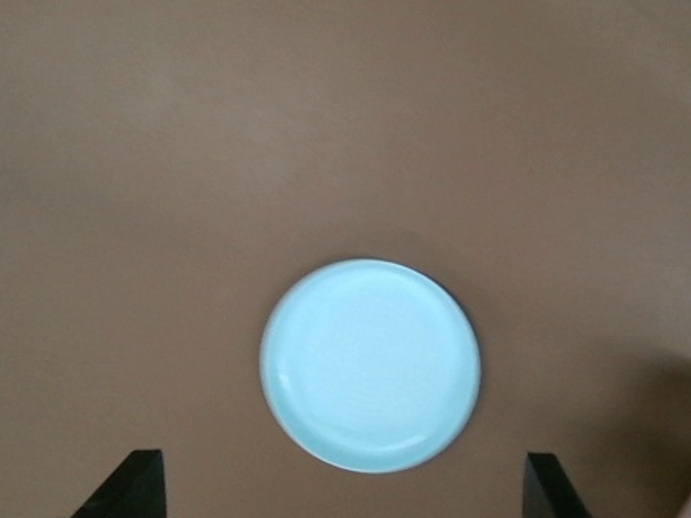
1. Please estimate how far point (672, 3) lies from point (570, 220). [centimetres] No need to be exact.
20 cm
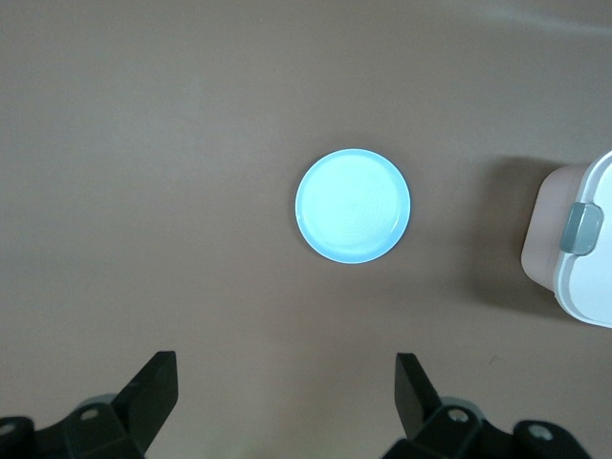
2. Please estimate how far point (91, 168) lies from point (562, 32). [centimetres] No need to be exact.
79 cm
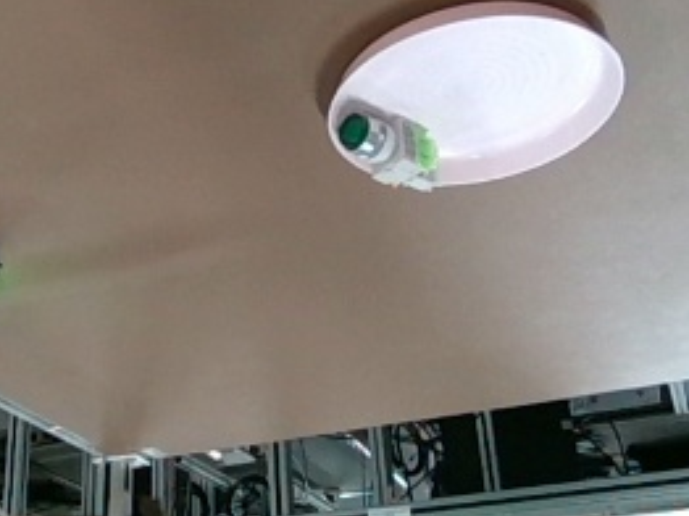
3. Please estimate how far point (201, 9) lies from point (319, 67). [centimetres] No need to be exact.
9 cm
